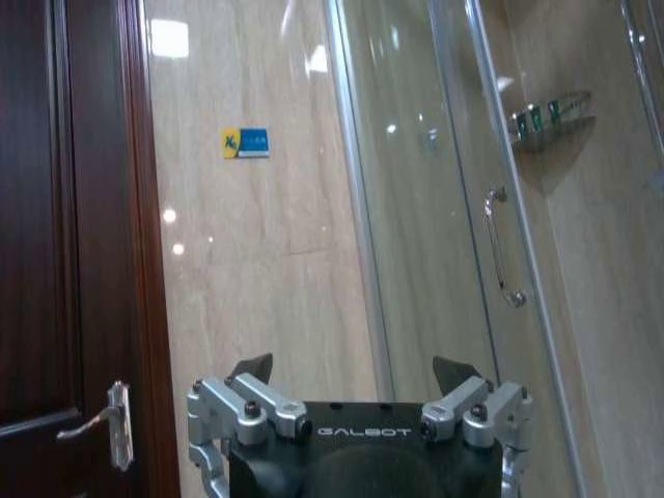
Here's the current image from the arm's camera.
Question: Tell me which of point x=139, y=165 and point x=258, y=47 is more distant from the lens.
Answer: point x=258, y=47

Question: More than 60 centimeters between the camera and point x=173, y=59? Write 1 for yes and 0 for no.
Answer: 1

Question: Where along the depth axis is point x=287, y=112, counting from the camera? Give it in cm. Number only.
Answer: 94.7

Question: Could you estimate how much farther point x=577, y=213 is from the camera than point x=403, y=29? Give it in cm. Number only.
Answer: 39.9

Question: From this vantage point, how far off is point x=325, y=56? Give it in cm. Number only.
Answer: 102.8

